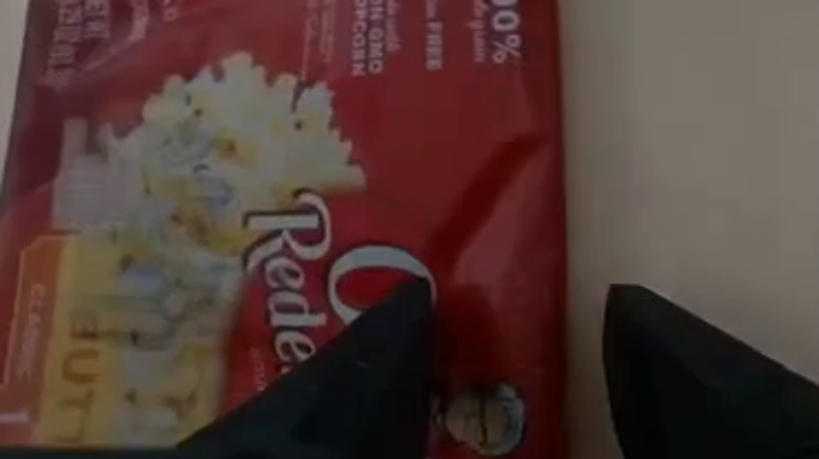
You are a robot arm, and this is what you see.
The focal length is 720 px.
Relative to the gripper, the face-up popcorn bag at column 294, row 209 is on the left.
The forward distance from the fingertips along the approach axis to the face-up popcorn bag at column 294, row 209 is 1 cm.
